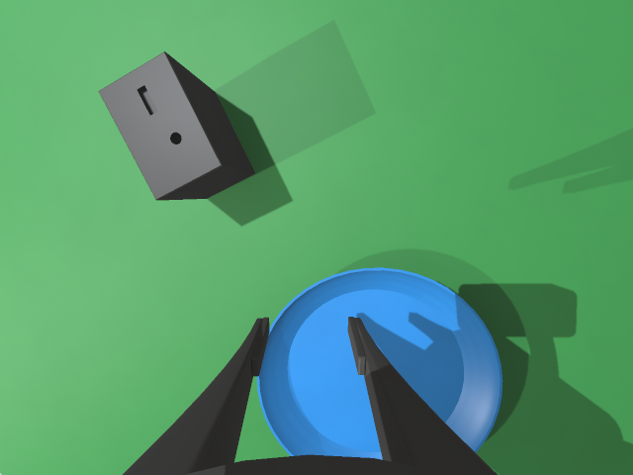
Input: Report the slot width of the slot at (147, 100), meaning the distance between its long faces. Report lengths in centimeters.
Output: 0.5
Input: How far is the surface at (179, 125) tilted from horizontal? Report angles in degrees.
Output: 0
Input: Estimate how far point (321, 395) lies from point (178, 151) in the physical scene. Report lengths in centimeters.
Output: 20.0
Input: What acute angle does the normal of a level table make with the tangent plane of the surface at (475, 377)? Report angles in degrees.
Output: 54
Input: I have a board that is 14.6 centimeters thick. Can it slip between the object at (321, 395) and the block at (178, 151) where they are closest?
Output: no
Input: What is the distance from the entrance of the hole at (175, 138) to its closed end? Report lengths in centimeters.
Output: 0.6
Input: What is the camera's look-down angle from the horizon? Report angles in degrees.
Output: 81
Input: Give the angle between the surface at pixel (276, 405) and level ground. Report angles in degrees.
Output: 40
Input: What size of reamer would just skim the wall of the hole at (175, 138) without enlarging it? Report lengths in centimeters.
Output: 0.6
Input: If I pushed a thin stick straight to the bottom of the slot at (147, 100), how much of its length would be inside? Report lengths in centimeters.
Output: 0.3
